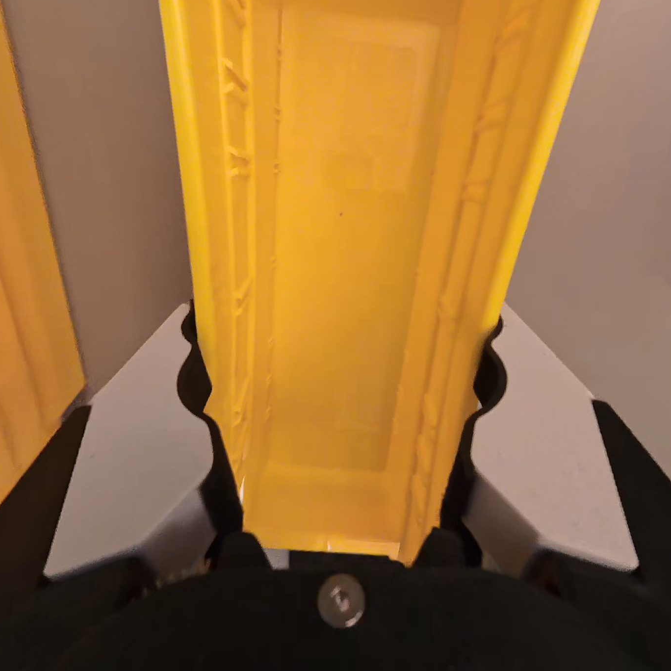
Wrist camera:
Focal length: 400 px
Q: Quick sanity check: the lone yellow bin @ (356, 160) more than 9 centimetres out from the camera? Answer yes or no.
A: Yes.
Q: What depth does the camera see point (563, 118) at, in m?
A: 0.201 metres.
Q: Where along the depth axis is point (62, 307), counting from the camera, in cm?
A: 24.0 centimetres.
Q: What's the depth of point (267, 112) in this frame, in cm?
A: 16.2 centimetres.
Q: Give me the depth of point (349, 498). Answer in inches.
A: 9.1 inches.
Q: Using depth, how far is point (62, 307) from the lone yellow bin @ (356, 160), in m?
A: 0.193 metres.
